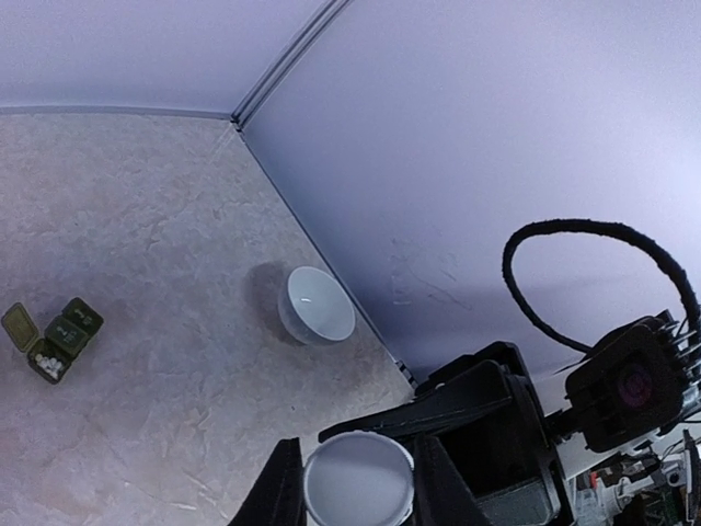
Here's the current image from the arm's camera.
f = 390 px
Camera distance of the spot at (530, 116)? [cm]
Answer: 56.5 cm.
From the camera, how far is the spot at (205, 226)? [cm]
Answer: 54.8 cm.
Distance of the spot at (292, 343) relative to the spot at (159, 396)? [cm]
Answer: 22.1 cm.
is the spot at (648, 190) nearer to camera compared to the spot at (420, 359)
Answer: Yes.
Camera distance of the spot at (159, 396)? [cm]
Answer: 35.7 cm.
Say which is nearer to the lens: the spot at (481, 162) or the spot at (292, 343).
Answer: The spot at (292, 343).
